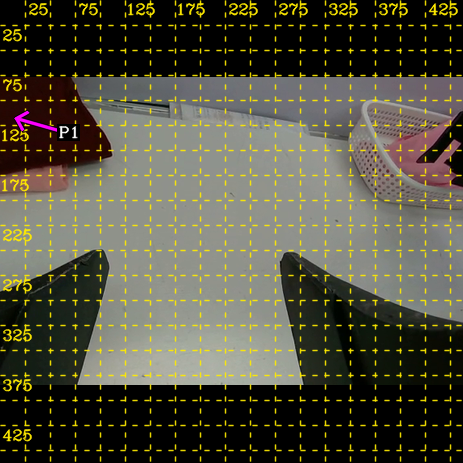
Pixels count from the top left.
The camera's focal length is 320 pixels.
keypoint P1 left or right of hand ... left
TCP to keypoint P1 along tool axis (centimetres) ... 30.1
